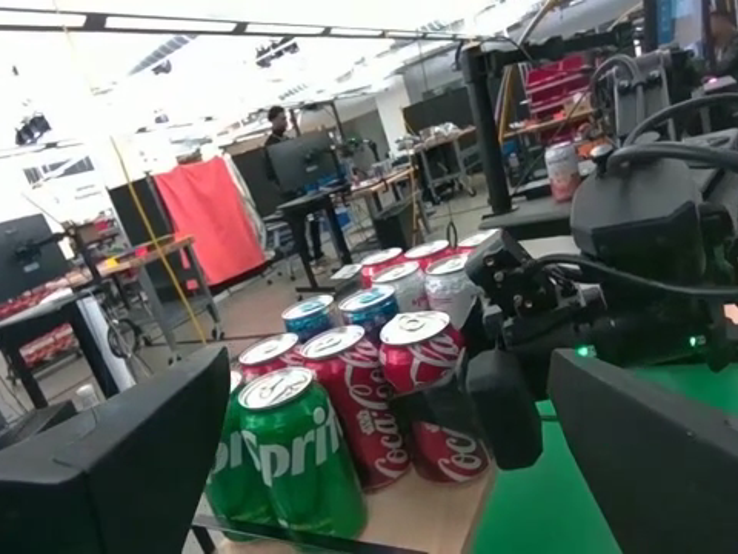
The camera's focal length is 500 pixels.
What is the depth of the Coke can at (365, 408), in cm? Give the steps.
True size ~ 12.8 cm
Edges: (329, 332), (398, 478)
Apparent size = sqrt((398 - 329)**2 + (478 - 332)**2) = 161 px
Depth = focal length * true size / apparent size = 500 * 12.8 / 161 = 39.8 cm
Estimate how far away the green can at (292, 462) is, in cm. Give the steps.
True size ~ 5.9 cm
Edges: (262, 476), (343, 441)
Apparent size = sqrt((343 - 262)**2 + (476 - 441)**2) = 88 px
Depth = focal length * true size / apparent size = 500 * 5.9 / 88 = 33.5 cm
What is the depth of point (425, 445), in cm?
35.3
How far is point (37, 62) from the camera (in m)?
4.579
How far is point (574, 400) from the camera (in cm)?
9.7
